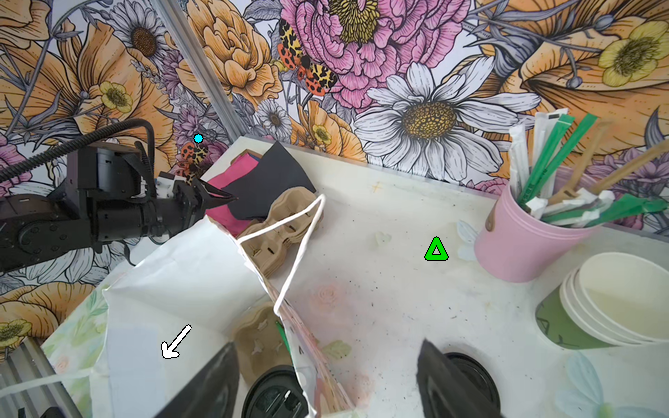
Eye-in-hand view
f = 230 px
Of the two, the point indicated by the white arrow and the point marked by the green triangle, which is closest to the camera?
point indicated by the white arrow

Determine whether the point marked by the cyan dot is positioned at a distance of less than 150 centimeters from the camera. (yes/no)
yes

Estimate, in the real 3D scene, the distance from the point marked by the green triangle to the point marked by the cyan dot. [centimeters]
74.7

